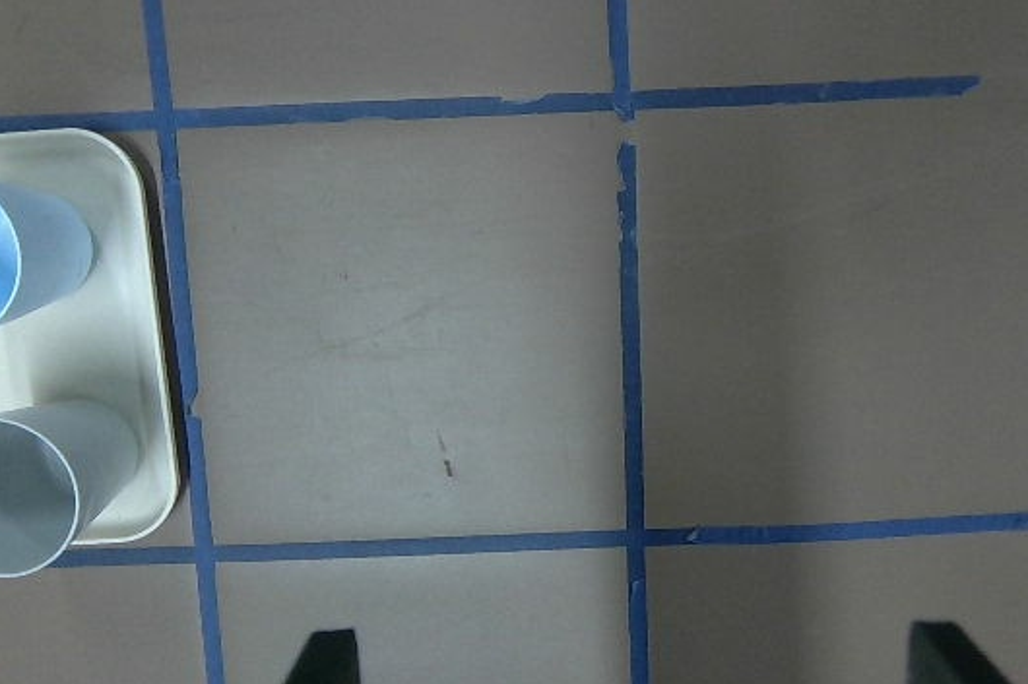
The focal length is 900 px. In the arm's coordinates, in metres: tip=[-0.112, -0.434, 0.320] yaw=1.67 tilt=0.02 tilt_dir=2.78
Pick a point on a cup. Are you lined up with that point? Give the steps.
Cup: pixel (24, 475)
Going straight down, the gripper lands at: (581, 370)
Offset right in the picture ≈ -0.293 m
Offset up in the picture ≈ -0.047 m
Picture right, in the arm's axes = (cos(yaw), sin(yaw)) = (cos(1.67), sin(1.67)) = (-0.099, 0.995)
Picture up, in the arm's axes = (-sin(yaw), cos(yaw)) = (-0.995, -0.099)
Move = offset right × picture right + offset up × picture up = -0.293 × (-0.099, 0.995) + (-0.047) × (-0.995, -0.099) = (0.076, -0.287) m
Target = tip + move = (-0.112, -0.434) + (0.076, -0.287) = (-0.036, -0.721) m
Length of the move = √(0.076² + (-0.287)²) = 0.297 m
Lined up (within 0.02 m)? 0.297 ≥ 0.02, so no
